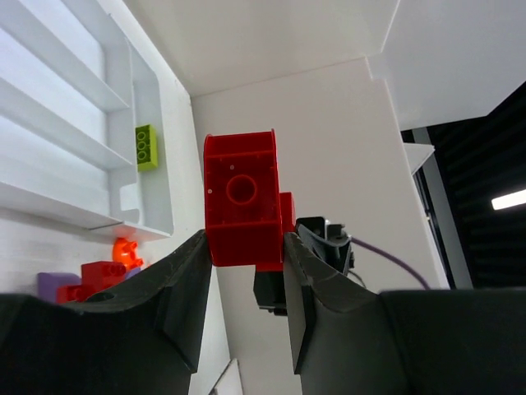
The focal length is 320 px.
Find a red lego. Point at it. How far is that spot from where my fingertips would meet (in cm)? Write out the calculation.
Where the fingertips would meet: at (252, 237), depth ≈ 14.9 cm
Red lego: at (242, 184), depth ≈ 14.1 cm
Ahead = object depth − fingertip depth = 14.1 − 14.9 = -0.8 cm
Right of the fingertips ≈ -0.4 cm
Down from the fingertips ≈ -2.4 cm
Distance = √(ahead² + right² + down²) = √((-0.8)² + (-0.4)² + (-2.4)²) = 2.6 cm
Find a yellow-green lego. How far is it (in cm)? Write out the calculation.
Location: (145, 133)
Edge pixels: (145, 125), (148, 170)
Apparent size = √((148 − 145)² + (170 − 125)²) = 45 px
Physical size ≈ 6.9 cm
Depth = focal length × physical size / apparent size = 320 × 6.9 / 45 = 49.1 cm
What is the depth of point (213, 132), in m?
0.915
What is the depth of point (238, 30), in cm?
69.9
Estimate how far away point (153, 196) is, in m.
0.470
